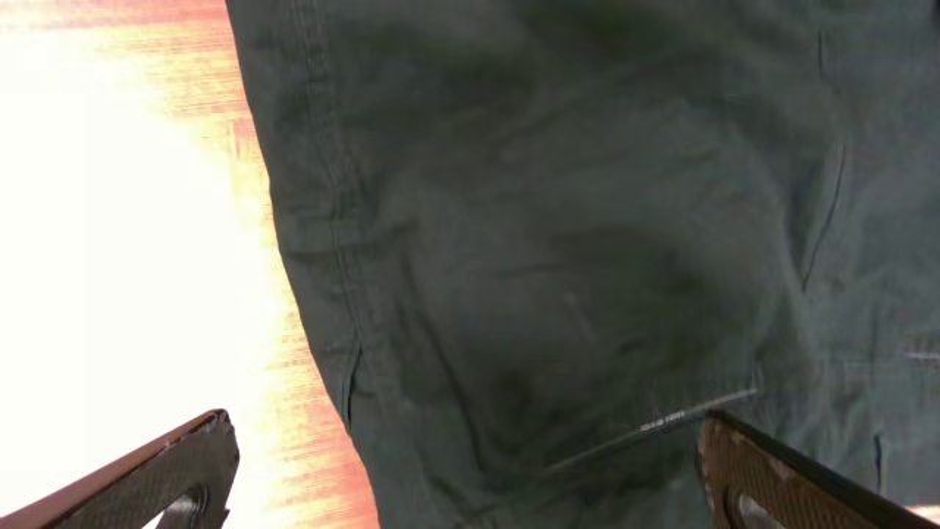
Prompt: Do we move right or left to line up with the black garment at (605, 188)?
Response: Right.

Prompt: How far forward of the tool tip is the black garment, along the tool axis in centimetres?
Response: 17.4cm.

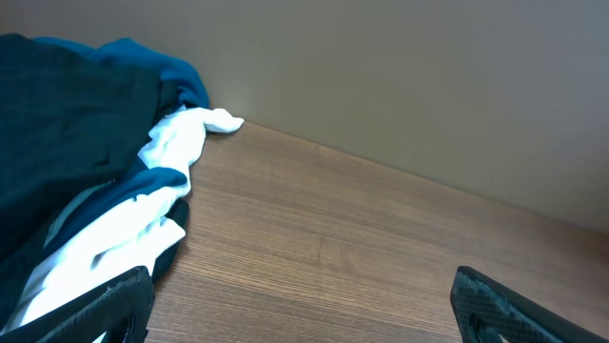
Prompt: Do we move right or left to line up with the black garment at (83, 106)?
Response: Left.

Prompt: How far forward of the tool tip is the black garment at (83, 106), along the tool axis in centimetres?
Response: 27.2cm.

